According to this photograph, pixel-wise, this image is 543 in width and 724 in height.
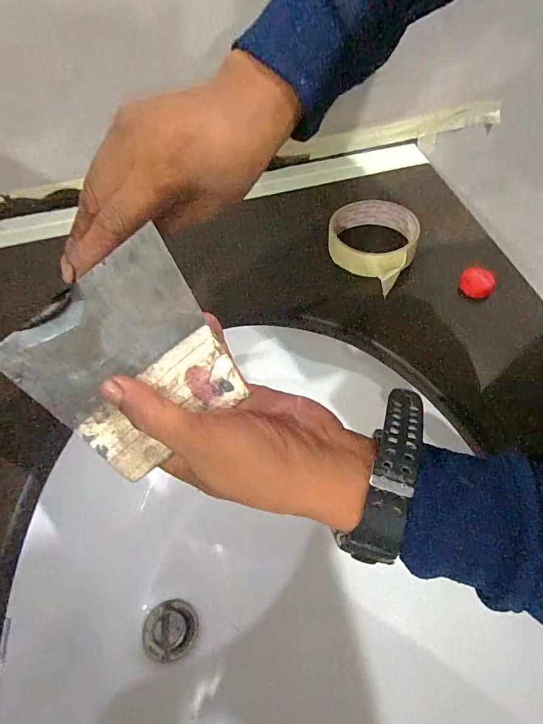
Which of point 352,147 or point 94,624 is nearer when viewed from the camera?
point 94,624

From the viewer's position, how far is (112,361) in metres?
0.226

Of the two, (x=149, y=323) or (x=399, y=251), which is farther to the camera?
(x=399, y=251)

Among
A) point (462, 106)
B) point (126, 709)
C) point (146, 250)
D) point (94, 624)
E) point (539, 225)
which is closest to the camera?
point (146, 250)

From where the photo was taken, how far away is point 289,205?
46.2 centimetres

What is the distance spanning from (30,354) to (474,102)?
556 mm

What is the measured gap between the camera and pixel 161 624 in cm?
40.1

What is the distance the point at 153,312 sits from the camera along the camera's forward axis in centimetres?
22.3

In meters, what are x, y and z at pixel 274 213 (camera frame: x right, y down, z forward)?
(0.005, -0.157, 0.454)

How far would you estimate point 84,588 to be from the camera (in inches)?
15.80

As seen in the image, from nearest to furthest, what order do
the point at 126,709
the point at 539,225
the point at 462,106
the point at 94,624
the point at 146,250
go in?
the point at 146,250, the point at 126,709, the point at 94,624, the point at 462,106, the point at 539,225

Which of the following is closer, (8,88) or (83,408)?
(83,408)

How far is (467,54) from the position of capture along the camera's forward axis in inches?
18.07

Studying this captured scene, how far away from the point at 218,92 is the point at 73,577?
0.430 m

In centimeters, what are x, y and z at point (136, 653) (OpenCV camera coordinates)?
(-12.8, 27.8, 38.2)

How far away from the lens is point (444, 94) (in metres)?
0.486

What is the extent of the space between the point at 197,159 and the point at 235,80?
67 mm

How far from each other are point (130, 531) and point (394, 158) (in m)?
0.541

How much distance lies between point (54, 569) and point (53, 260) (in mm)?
309

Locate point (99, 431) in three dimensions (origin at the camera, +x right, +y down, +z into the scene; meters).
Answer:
(-0.092, 0.039, 0.229)

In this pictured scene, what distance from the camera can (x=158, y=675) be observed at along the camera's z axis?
371 millimetres

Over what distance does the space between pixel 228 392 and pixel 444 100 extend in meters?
0.477

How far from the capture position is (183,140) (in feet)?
0.806
